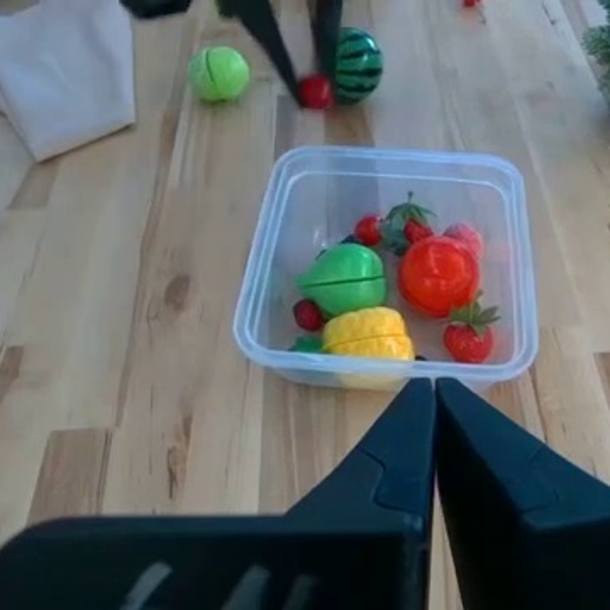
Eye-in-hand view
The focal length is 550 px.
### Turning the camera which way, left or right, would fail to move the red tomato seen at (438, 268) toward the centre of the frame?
Left

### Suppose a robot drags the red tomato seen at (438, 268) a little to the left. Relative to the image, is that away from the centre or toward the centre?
Toward the centre

